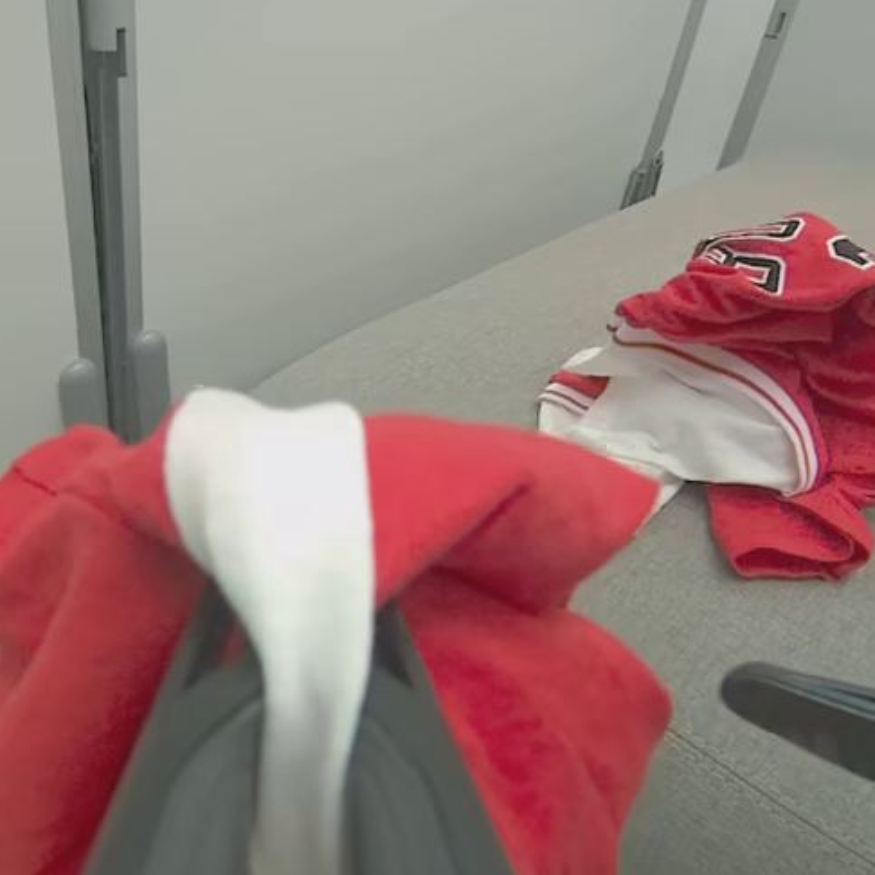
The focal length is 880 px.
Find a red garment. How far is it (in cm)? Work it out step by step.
Location: (787, 297)
Opposite edges: (728, 233), (871, 505)
Size in the image = √((871 - 728)² + (505 - 233)²) = 307 px
Real size ≈ 15.6 cm
Distance from the camera = focal length · real size / size in the image = 880 · 15.6 / 307 = 44.7 cm
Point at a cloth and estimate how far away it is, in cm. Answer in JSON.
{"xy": [755, 384], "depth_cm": 44.6}
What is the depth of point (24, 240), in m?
0.677
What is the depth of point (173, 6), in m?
0.673
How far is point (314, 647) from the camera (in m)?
0.079
